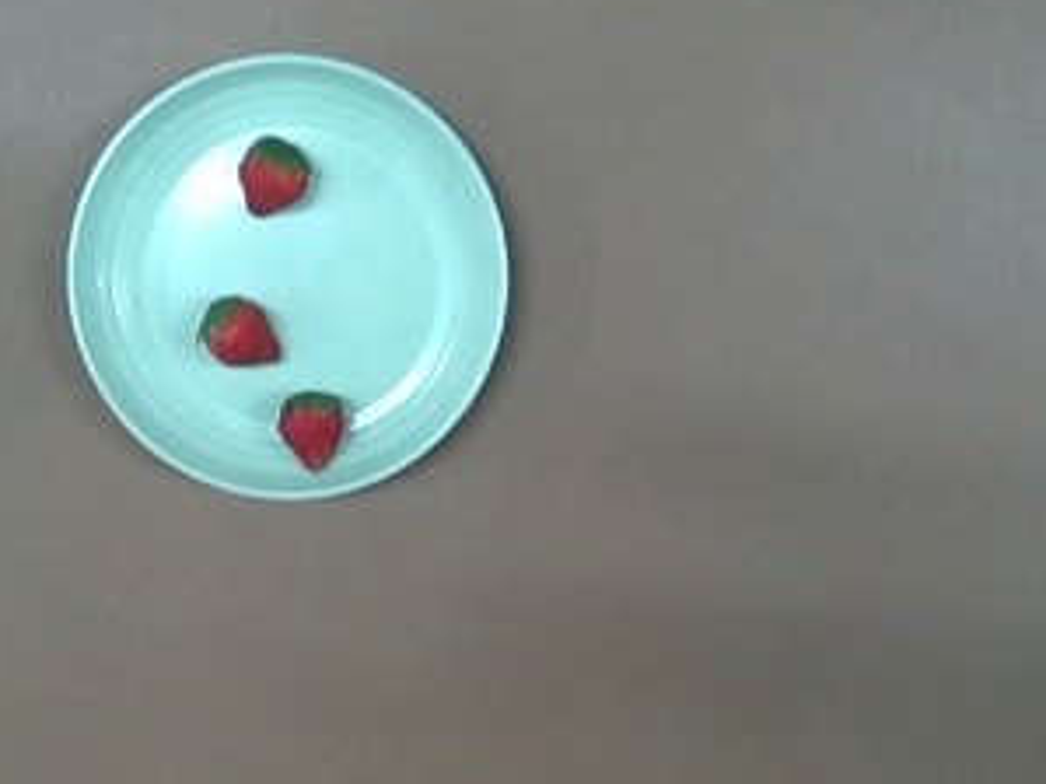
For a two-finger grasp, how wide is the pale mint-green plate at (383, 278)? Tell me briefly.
About 0.197 m, judging by the image.
